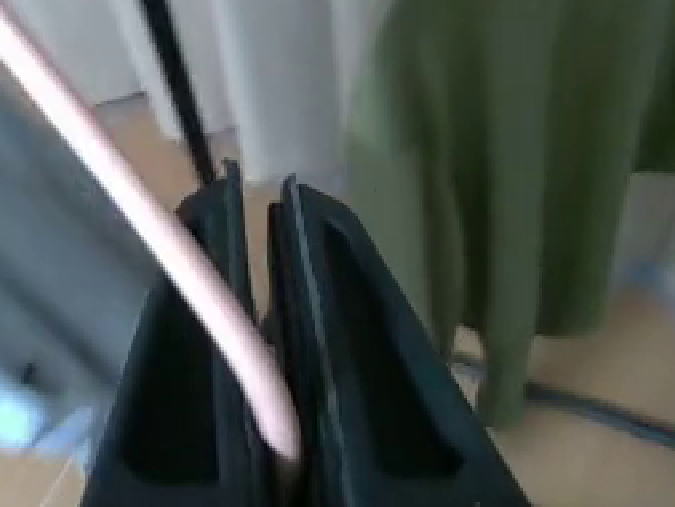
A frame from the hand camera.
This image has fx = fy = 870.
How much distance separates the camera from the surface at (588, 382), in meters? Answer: I'd say 1.111 m.
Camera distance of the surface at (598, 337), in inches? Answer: 44.8 in, roughly.
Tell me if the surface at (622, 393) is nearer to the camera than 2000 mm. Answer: Yes
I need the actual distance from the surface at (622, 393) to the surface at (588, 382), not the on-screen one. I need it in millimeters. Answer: Estimated: 40 mm.
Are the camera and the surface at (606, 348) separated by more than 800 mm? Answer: Yes
